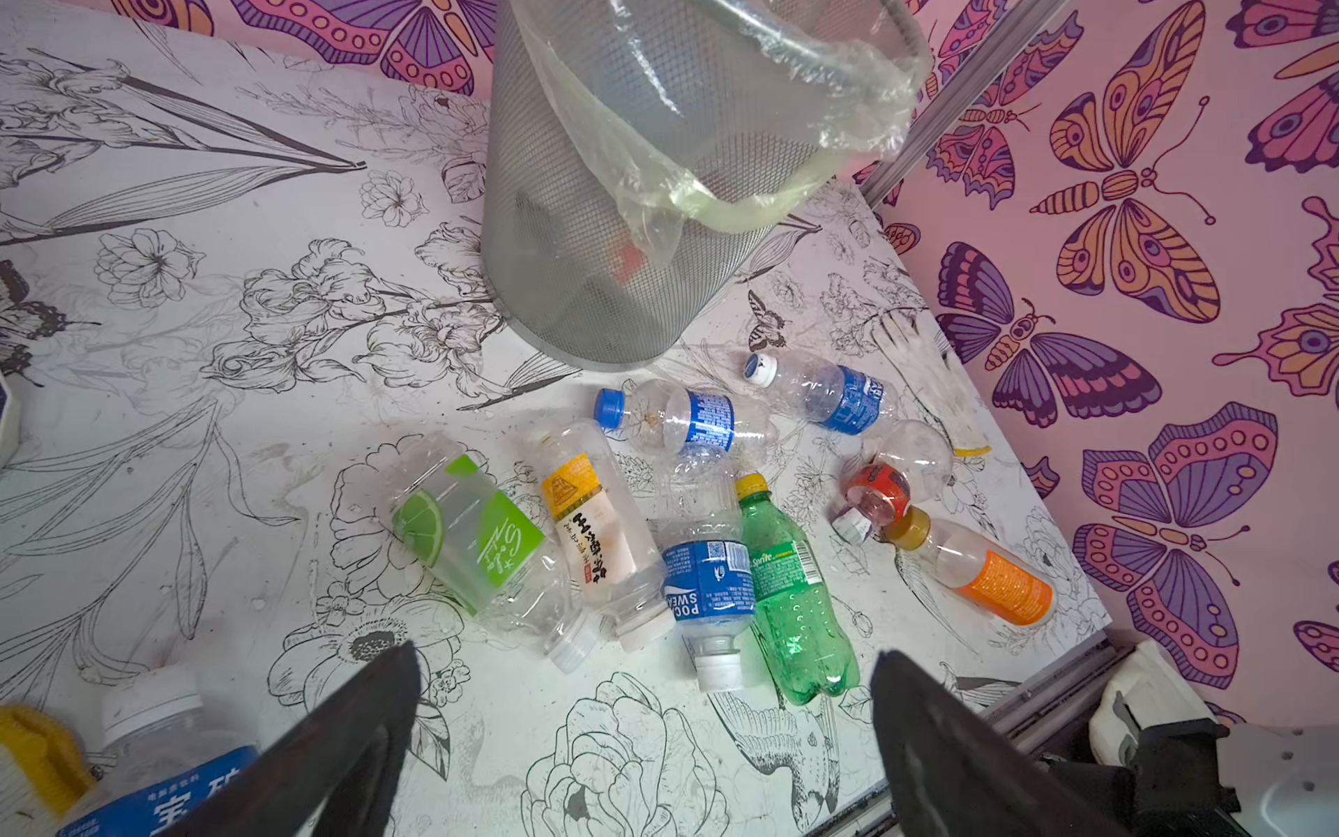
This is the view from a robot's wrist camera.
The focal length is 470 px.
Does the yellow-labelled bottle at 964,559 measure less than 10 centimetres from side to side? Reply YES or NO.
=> YES
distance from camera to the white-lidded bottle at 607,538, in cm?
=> 31.8 centimetres
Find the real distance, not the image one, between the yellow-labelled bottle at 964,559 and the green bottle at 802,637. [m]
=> 0.225 metres
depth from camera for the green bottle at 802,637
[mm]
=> 338 millimetres
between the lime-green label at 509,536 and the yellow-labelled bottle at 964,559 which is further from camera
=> the yellow-labelled bottle
